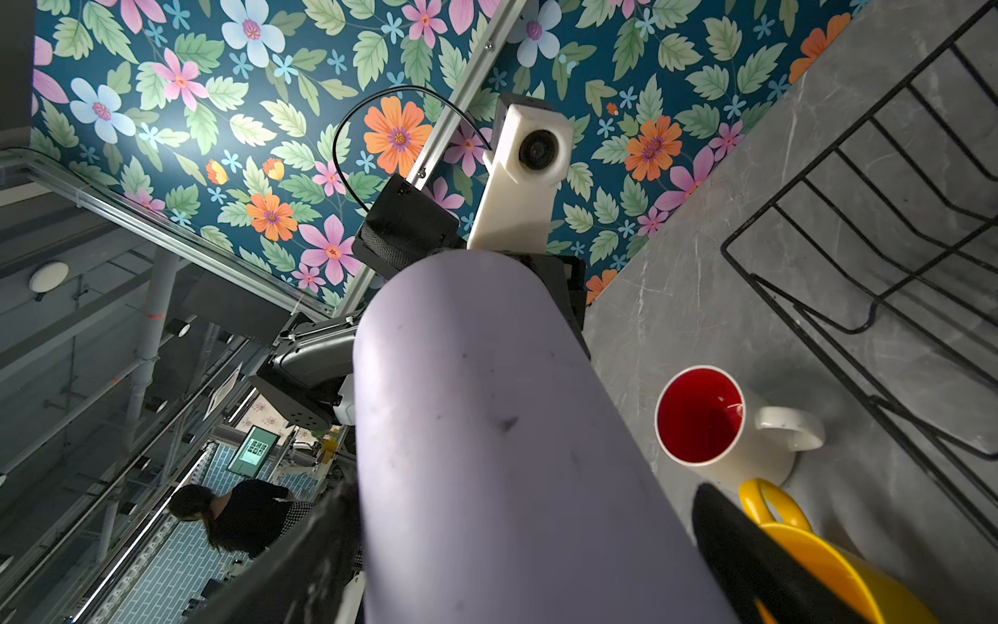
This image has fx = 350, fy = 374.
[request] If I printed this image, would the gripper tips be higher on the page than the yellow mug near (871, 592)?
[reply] Yes.
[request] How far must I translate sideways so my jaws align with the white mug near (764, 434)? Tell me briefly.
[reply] It comes to 18.8 centimeters to the right.
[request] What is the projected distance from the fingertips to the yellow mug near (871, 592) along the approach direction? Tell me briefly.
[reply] 2.6 centimeters.
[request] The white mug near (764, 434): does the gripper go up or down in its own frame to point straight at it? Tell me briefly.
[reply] It's down.
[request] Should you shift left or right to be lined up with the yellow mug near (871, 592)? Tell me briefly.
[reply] From what I can see, right.
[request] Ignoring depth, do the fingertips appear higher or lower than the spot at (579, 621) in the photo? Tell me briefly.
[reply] In the photo, the fingertips appear higher than the spot at (579, 621).
